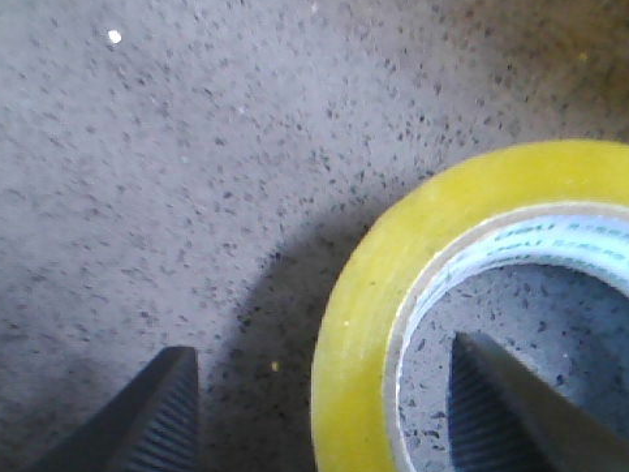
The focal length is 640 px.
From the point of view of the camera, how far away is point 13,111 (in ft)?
0.752

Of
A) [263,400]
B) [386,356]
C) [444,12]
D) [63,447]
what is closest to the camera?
[63,447]

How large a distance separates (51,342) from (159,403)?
12.7cm

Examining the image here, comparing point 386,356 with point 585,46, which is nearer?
point 386,356

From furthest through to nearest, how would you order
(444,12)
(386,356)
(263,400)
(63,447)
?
(444,12)
(263,400)
(386,356)
(63,447)

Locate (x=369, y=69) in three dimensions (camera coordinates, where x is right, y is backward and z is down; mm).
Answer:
(19, -216, -57)

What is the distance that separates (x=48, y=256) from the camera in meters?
0.213

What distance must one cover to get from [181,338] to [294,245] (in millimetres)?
44

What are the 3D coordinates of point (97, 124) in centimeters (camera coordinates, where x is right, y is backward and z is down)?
(-7.4, -22.1, -3.8)

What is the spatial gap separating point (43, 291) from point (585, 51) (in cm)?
19.1

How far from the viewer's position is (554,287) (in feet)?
0.596

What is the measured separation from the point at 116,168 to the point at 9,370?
2.77 inches

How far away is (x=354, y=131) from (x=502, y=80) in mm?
51

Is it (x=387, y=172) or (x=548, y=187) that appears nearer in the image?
(x=548, y=187)

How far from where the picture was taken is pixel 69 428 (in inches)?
7.63

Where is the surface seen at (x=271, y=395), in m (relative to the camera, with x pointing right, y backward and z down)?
(-0.013, -0.191, 0.047)

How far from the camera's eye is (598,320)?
17.7 centimetres

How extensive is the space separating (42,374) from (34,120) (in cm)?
8.7

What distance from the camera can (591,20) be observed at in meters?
0.206

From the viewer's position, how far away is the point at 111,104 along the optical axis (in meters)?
0.222

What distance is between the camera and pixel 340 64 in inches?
8.57

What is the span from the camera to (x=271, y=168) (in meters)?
0.210

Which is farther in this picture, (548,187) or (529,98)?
(529,98)
